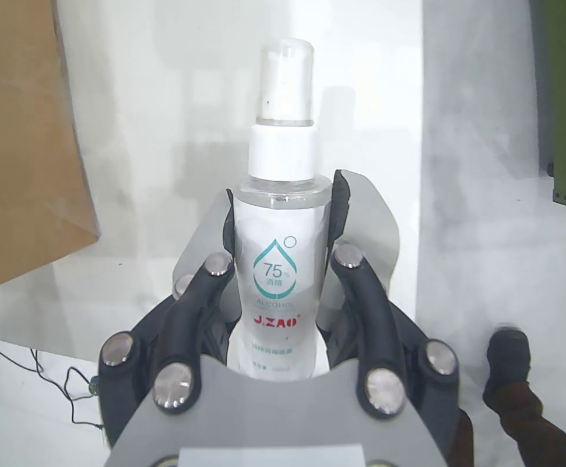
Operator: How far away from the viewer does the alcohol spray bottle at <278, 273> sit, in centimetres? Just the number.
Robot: 10.5
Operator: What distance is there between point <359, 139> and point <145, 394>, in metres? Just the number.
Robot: 0.142
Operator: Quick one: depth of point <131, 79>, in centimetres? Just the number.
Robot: 16.8
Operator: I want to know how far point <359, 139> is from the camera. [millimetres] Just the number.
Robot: 150
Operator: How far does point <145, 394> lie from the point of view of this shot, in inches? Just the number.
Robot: 2.7
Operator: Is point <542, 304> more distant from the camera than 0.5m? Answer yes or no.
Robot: Yes.
